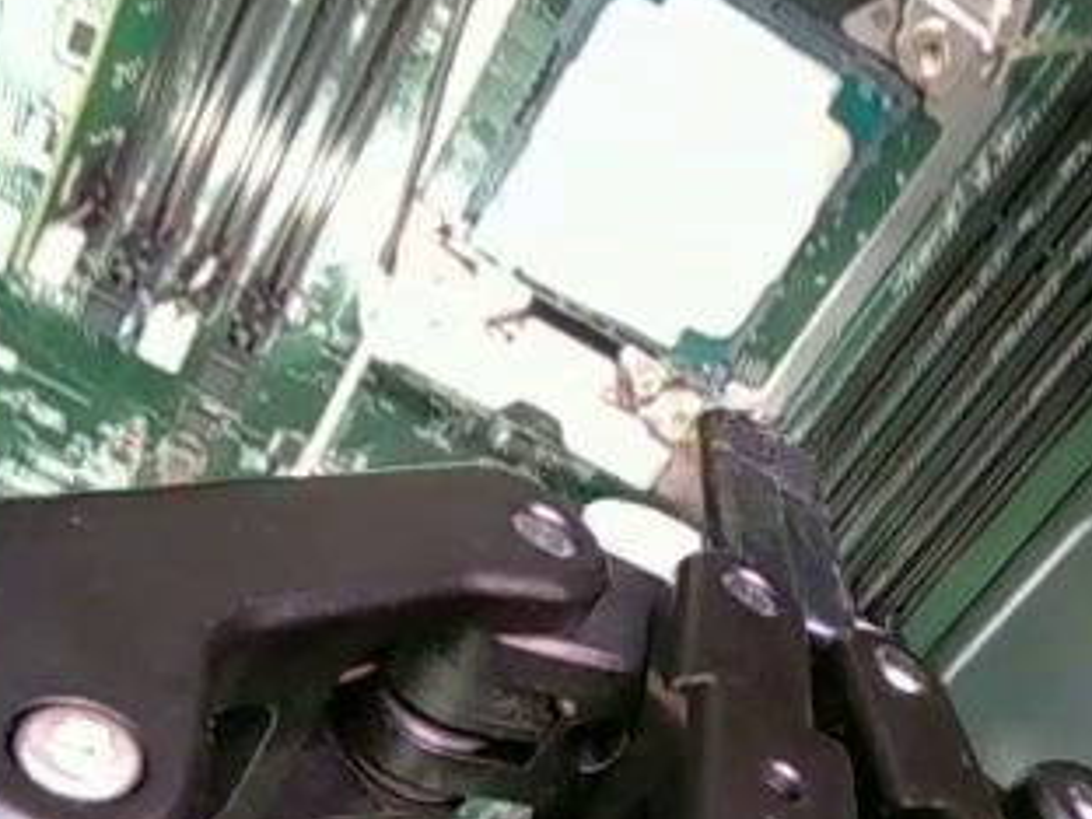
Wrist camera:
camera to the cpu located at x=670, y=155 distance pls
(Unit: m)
Around 0.209 meters.

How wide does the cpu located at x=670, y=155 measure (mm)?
About 44 millimeters.

